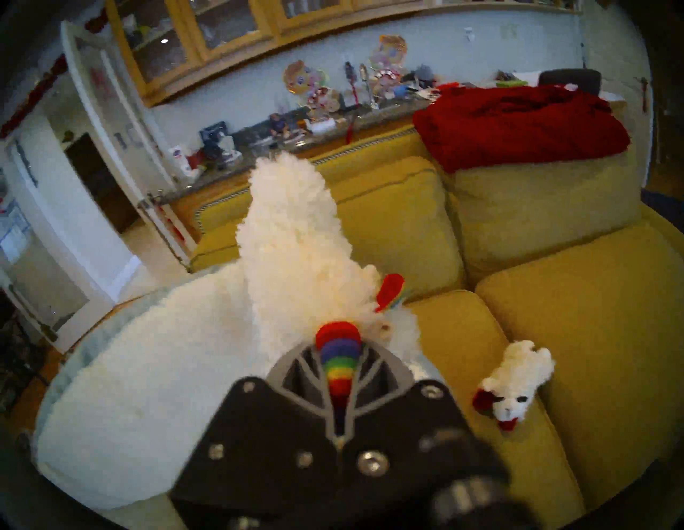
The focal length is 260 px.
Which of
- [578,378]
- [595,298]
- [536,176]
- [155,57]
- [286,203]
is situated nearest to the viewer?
[286,203]

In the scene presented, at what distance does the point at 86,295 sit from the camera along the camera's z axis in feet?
7.197

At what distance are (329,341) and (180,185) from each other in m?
1.705

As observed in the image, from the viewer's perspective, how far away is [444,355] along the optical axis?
44.1 cm

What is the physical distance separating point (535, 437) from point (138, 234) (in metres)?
5.000

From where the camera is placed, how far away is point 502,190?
544 millimetres

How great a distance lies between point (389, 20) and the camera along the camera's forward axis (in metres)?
1.395

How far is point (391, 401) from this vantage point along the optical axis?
77 millimetres

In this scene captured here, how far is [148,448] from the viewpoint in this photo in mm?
200

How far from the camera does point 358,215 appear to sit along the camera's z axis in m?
0.559

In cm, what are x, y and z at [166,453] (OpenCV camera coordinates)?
(-17.3, 18.5, 21.3)

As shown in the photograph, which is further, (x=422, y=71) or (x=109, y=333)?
(x=422, y=71)

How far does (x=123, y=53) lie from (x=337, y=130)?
1307 mm

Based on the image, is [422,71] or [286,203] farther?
[422,71]

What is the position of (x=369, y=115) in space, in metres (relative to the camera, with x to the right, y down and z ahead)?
(0.155, -0.828, 1.368)

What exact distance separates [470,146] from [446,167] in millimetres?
67

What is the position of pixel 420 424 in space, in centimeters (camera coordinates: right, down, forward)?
(2.2, 4.3, 6.7)

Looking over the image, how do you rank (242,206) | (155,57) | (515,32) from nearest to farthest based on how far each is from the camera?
1. (242,206)
2. (155,57)
3. (515,32)

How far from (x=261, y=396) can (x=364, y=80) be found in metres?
1.860

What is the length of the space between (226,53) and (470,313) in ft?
5.461

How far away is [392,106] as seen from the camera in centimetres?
141.3

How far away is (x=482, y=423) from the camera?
34.3cm

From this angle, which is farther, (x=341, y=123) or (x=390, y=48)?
(x=390, y=48)
